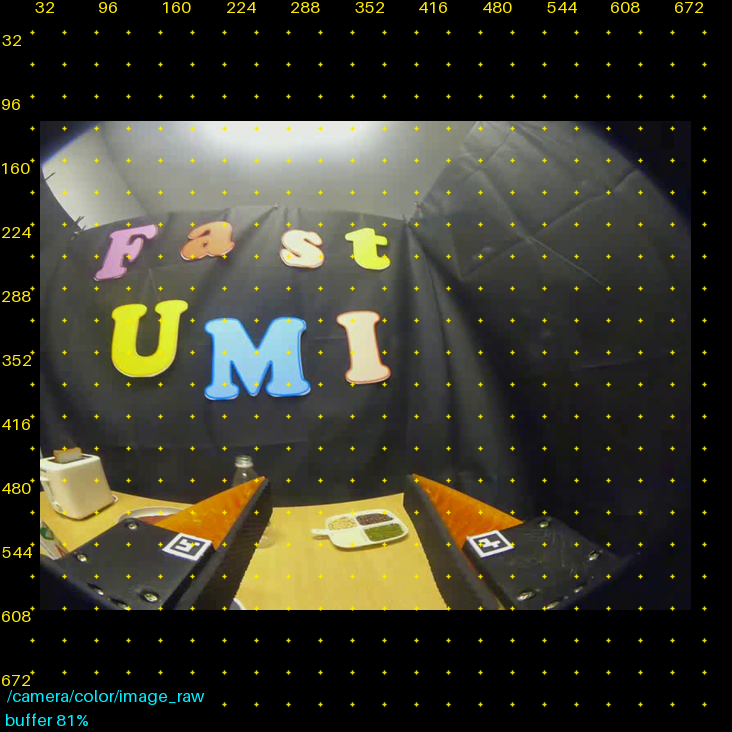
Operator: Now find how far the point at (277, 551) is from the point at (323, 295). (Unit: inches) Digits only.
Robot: 28
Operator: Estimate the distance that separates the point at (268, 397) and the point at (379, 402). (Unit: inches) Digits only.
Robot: 12
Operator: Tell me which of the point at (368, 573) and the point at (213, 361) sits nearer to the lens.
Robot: point at (368, 573)
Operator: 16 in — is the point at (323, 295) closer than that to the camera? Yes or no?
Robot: no
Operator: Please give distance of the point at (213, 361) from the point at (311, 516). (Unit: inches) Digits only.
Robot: 20
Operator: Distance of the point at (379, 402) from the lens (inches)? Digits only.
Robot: 29
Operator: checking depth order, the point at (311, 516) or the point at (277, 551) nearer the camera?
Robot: point at (277, 551)
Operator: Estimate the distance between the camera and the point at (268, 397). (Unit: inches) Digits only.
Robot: 26
